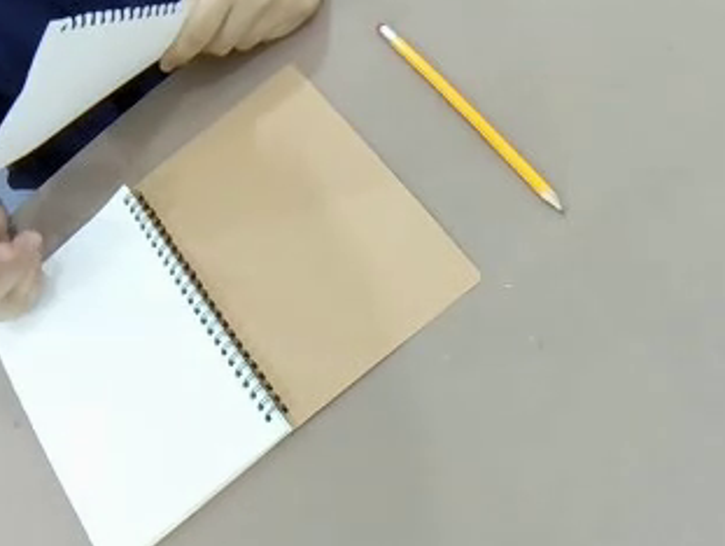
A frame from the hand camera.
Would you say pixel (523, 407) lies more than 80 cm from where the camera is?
no
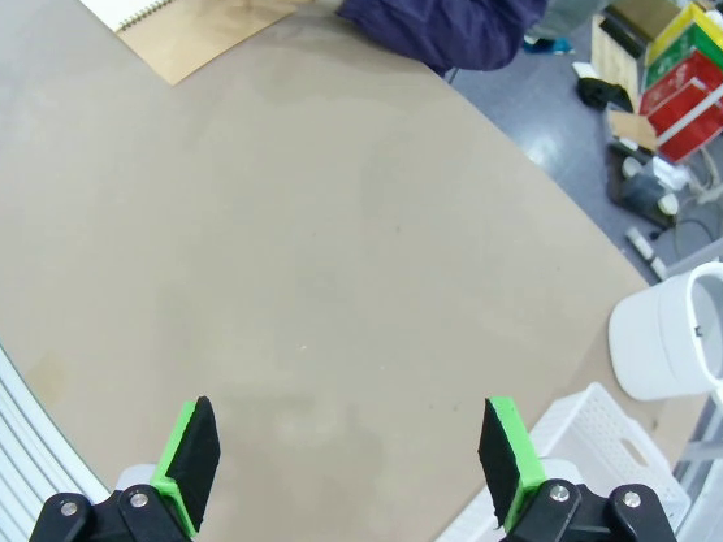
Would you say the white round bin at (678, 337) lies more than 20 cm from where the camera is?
yes
